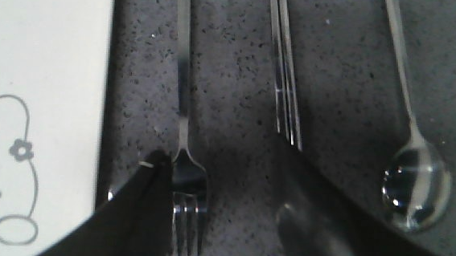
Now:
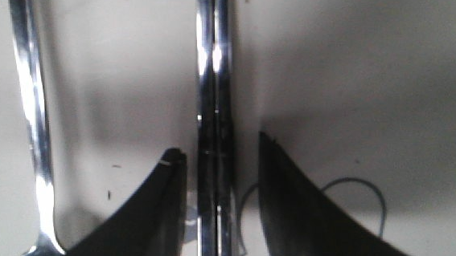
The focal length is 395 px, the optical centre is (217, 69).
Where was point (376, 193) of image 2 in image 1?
[23, 103]
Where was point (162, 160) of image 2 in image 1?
on the gripper
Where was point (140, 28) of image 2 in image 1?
out of view
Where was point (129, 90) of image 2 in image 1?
out of view
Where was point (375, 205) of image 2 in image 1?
[23, 112]
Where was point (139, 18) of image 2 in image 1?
out of view
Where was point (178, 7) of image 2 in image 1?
out of view
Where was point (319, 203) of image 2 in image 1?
on the gripper
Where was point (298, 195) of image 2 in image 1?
on the gripper
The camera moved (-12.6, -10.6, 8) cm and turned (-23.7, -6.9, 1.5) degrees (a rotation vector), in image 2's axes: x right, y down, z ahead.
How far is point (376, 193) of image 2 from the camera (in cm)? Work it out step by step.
Same point in image 1: (23, 103)
Lens distortion: small
Corrected for the turn = (23, 103) rotated by (23.7, 6.9, -1.5) degrees = (71, -58)
Shift in x = 71 - 376 = -305 px
Pixels from centre = 71 - 217 = -146 px
Depth = (focal length * move right - pixels from centre * move ahead) / shift = (395 * (-12.6) - (-146) * 8) / (-305) = (-4977 - (-1168)) / (-305) = -3809 / (-305) = 12.5 cm
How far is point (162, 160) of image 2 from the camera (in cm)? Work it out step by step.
Same point in image 1: it moves with the camera, so can't triangulate
Depth: about 10.5 cm
